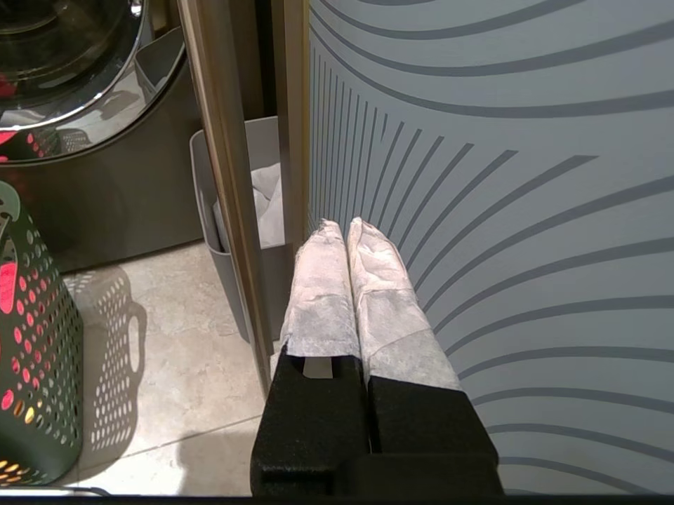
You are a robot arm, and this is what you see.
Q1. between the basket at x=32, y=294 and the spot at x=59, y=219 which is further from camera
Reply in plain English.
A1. The spot at x=59, y=219 is farther.

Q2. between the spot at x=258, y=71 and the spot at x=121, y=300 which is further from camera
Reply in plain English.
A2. The spot at x=121, y=300 is farther.

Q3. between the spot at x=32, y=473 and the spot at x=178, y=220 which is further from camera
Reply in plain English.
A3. The spot at x=178, y=220 is farther.

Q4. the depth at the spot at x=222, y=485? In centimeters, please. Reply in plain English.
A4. The depth is 66.7 cm.

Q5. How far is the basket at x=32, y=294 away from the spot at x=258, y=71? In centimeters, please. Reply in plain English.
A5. The distance is about 46.0 cm.

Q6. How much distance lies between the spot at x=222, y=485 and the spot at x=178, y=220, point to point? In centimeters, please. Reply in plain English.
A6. Best guess: 46.6 cm.

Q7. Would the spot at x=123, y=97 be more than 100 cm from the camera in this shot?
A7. No.

